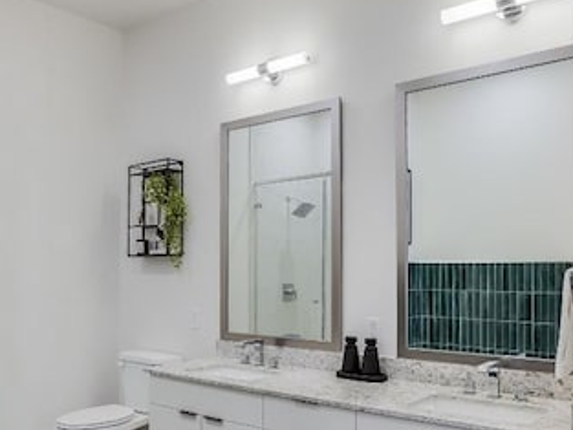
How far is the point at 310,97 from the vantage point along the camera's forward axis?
3163 mm

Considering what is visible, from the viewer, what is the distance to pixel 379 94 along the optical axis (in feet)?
9.51

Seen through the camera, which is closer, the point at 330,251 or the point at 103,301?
the point at 330,251

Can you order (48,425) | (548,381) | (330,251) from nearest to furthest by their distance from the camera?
(548,381) < (330,251) < (48,425)

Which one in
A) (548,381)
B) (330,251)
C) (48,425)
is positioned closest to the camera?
(548,381)

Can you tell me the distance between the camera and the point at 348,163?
2974 millimetres

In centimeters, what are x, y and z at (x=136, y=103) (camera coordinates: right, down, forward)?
(-100, -73, 407)

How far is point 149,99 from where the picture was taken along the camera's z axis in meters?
3.99

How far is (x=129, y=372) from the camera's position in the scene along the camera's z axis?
12.0 ft

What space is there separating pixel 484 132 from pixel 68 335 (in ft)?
8.85

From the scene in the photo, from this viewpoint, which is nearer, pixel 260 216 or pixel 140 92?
pixel 260 216

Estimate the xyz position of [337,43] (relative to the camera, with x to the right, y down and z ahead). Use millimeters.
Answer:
(245, -831, 3085)

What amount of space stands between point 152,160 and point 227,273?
0.99 meters

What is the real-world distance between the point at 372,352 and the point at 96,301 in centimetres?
204

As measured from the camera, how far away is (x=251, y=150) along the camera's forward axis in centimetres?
339

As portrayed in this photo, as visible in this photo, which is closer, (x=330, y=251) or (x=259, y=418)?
(x=259, y=418)

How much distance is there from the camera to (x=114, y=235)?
404 centimetres

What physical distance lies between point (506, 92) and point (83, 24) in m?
2.71

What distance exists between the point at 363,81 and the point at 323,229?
28.6 inches

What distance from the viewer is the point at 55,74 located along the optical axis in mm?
3790

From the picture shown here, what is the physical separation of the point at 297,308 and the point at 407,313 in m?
0.63

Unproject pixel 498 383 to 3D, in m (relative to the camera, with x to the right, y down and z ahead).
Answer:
(0.83, 0.67, 2.37)

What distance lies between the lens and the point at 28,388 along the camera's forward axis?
3471mm
